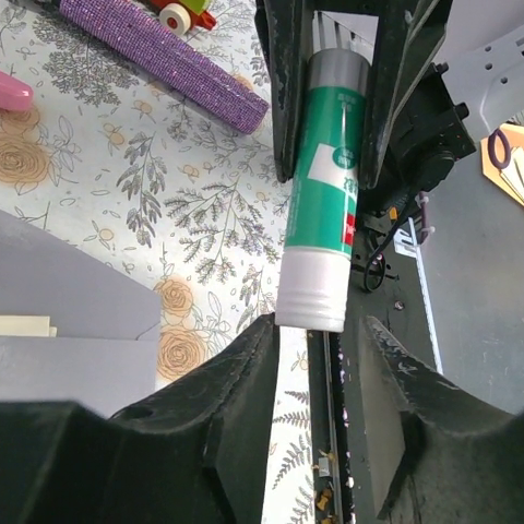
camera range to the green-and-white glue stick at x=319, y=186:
13.0 cm.
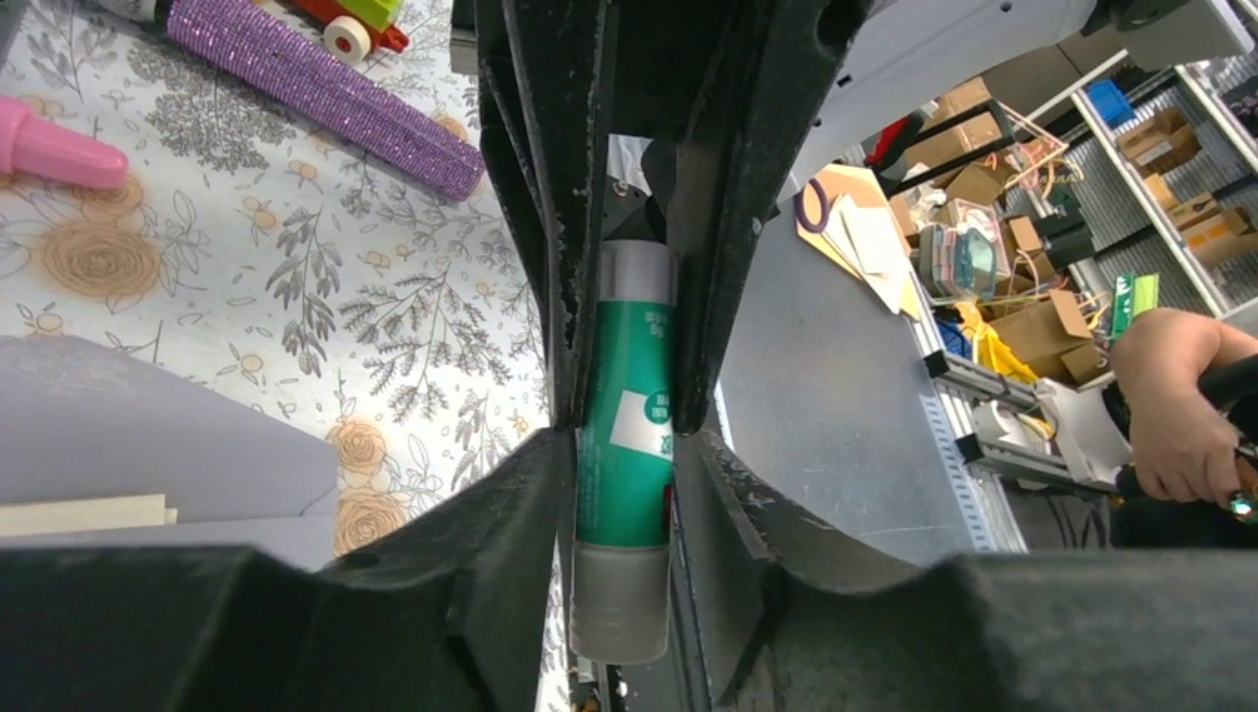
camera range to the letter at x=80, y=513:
24.3 cm.
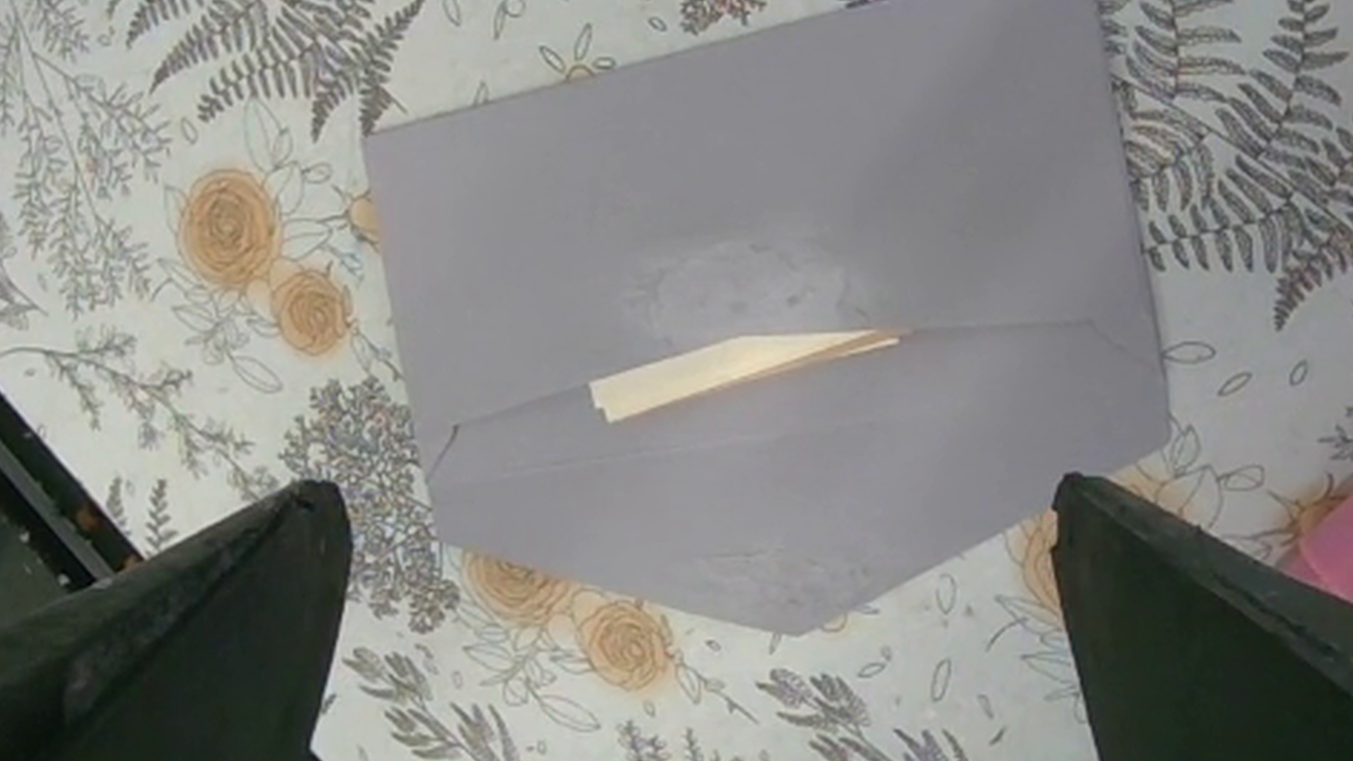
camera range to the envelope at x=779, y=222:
34.5 cm.
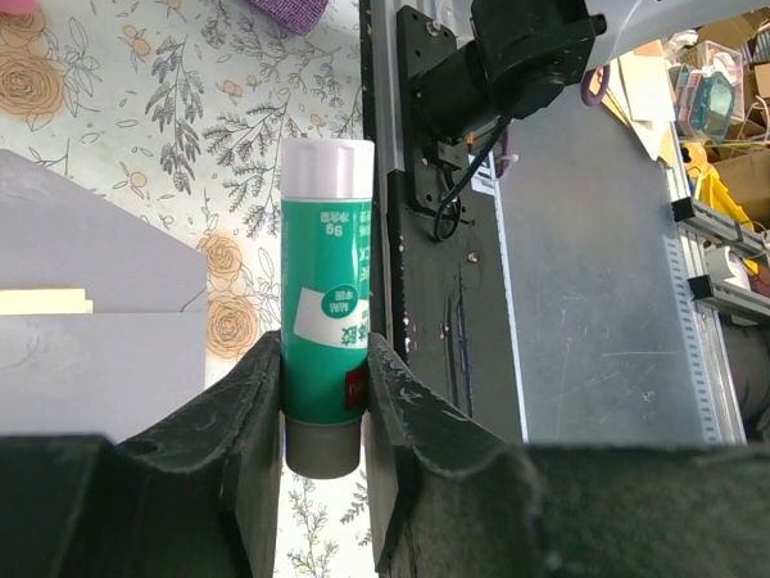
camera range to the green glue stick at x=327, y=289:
11.3 cm.
